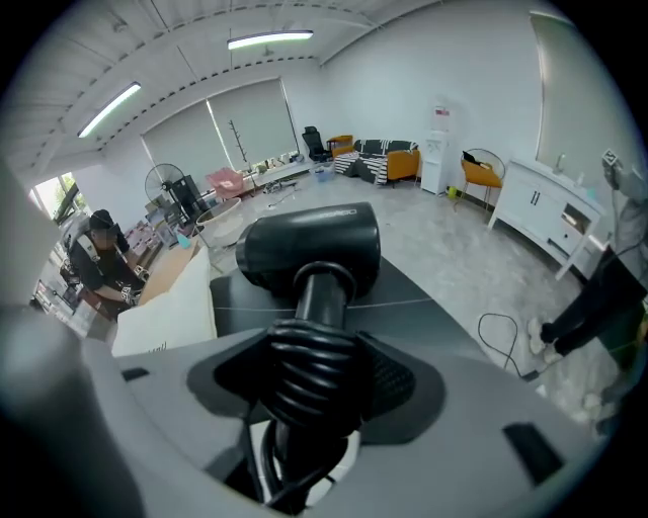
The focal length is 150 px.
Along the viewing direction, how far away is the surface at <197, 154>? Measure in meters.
2.59
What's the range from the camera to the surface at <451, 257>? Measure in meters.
1.01
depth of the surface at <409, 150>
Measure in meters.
1.87
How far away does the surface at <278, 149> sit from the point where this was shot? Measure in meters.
3.28
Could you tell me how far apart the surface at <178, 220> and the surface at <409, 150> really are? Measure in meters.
4.78
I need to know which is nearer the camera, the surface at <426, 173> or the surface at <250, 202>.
surface at <426, 173>
